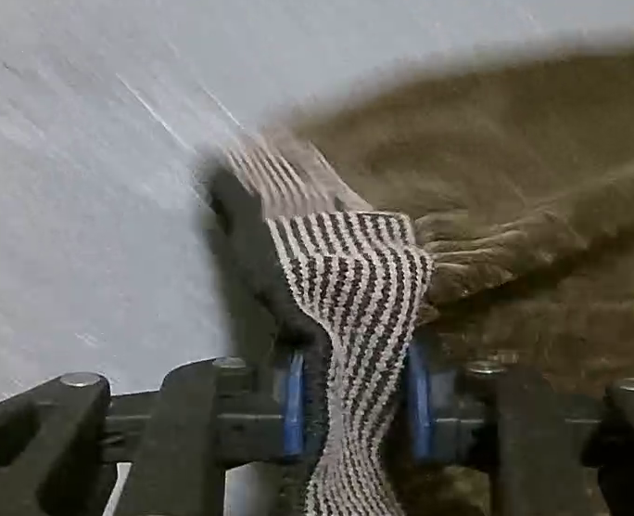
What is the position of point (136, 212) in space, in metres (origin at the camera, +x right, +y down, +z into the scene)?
(-0.088, -0.021, 0.329)

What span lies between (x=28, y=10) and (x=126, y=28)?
0.07m

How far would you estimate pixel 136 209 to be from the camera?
1.084 ft

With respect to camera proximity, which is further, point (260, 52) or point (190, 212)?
point (260, 52)

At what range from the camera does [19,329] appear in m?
0.29

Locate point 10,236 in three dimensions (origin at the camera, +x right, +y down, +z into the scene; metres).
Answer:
(-0.149, -0.007, 0.313)

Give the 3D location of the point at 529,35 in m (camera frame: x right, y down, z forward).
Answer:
(0.147, -0.152, 0.445)

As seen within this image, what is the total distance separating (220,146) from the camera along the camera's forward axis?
1.178ft

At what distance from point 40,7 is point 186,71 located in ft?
0.40

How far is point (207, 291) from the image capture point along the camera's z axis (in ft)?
1.02

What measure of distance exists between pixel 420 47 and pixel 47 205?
0.810ft

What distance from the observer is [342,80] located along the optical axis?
0.40m

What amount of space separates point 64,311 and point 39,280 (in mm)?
21

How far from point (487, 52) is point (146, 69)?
0.711 feet

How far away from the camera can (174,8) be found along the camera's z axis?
0.42m

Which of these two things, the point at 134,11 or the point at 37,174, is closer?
the point at 37,174

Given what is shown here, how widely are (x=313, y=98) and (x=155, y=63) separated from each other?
3.82 inches

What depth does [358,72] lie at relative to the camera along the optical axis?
1.321 feet

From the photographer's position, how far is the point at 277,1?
434 mm

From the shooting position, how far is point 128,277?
0.31 meters
